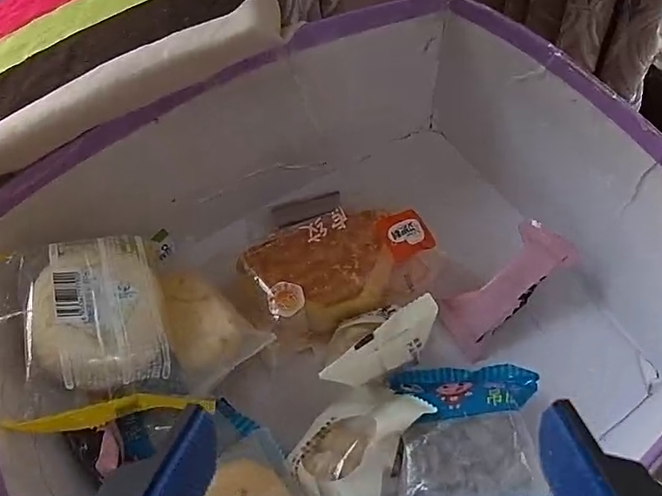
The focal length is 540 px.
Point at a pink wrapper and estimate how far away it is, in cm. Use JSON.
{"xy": [504, 295], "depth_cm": 29.1}
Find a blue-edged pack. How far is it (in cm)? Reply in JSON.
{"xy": [465, 452], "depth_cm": 23.8}
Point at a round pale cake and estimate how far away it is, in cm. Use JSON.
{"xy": [95, 312], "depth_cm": 20.9}
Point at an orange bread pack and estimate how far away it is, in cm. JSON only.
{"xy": [334, 269], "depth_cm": 27.0}
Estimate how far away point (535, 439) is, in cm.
26.3
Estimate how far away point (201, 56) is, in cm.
22.1
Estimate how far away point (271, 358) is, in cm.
27.4
